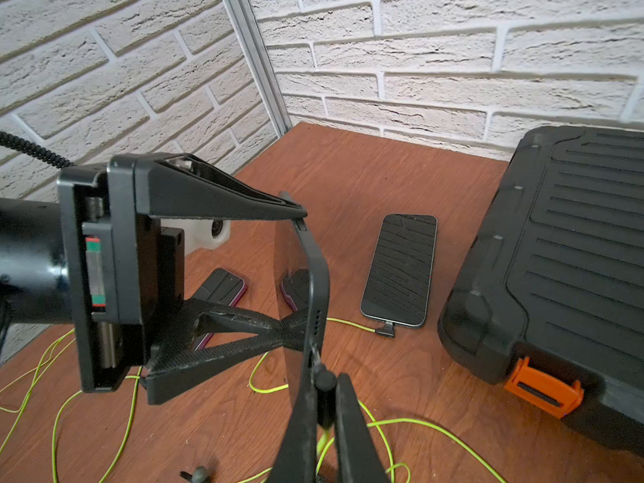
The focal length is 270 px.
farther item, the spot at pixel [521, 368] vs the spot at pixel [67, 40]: spot at pixel [67, 40]
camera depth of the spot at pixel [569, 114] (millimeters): 310
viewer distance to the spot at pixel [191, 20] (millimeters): 504
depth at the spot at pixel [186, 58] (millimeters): 519
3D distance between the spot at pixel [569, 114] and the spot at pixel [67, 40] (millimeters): 689
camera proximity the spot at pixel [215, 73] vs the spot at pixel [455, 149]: spot at pixel [455, 149]
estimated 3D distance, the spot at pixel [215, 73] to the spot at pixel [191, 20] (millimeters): 87
